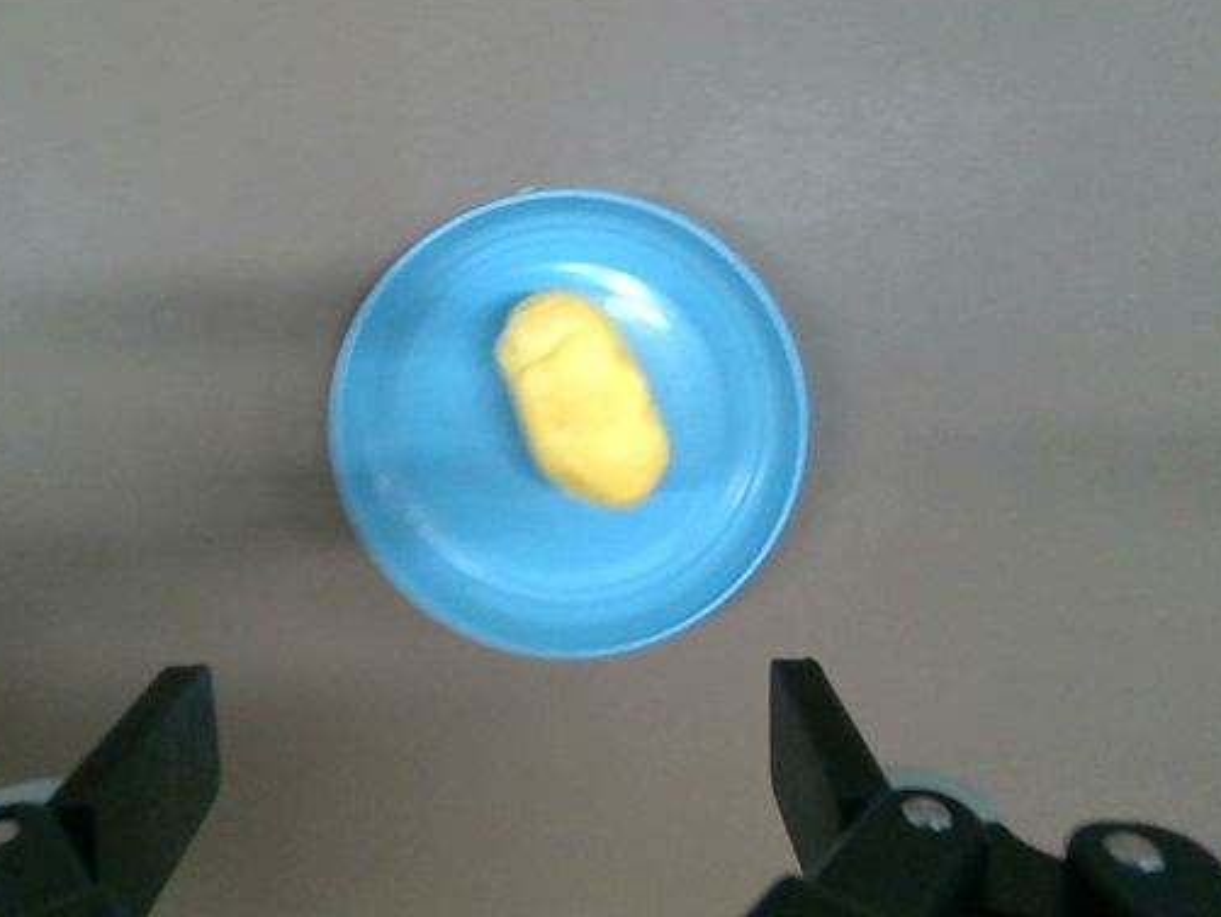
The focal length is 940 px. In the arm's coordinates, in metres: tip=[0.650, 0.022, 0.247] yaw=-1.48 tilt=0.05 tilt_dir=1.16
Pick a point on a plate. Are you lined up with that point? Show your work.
Plate: pixel (514, 563)
Where the gripper would land: (547, 445)
Error right in the picture ≈ -0.018 m
Error up in the picture ≈ -0.061 m
Picture right, in the arm's axes = (cos(yaw), sin(yaw)) = (cos(-1.48), sin(-1.48)) = (0.091, -0.996)
Picture up, in the arm's axes = (-sin(yaw), cos(yaw)) = (0.996, 0.091)
Move = error right × picture right + error up × picture up = -0.018 × (0.091, -0.996) + (-0.061) × (0.996, 0.091) = (-0.062, 0.012) m
Goal = tip + move = (0.650, 0.022) + (-0.062, 0.012) = (0.588, 0.034) m
Length of the move = √((-0.062)² + 0.012²) = 0.063 m
Lined up (within 0.02 m)? 0.063 ≥ 0.02, so no
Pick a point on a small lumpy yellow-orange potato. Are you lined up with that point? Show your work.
Small lumpy yellow-orange potato: pixel (589, 419)
Where the gripper would land: (547, 445)
Error right in the picture ≈ 0.016 m
Error up in the picture ≈ 0.011 m
Picture right, in the arm's axes = (cos(yaw), sin(yaw)) = (cos(-1.48), sin(-1.48)) = (0.091, -0.996)
Picture up, in the arm's axes = (-sin(yaw), cos(yaw)) = (0.996, 0.091)
Move = error right × picture right + error up × picture up = 0.016 × (0.091, -0.996) + 0.011 × (0.996, 0.091) = (0.012, -0.015) m
Goal = tip + move = (0.650, 0.022) + (0.012, -0.015) = (0.662, 0.007) m
Length of the move = √(0.012² + (-0.015)²) = 0.019 m
Lined up (within 0.02 m)? 0.019 < 0.02, so yes
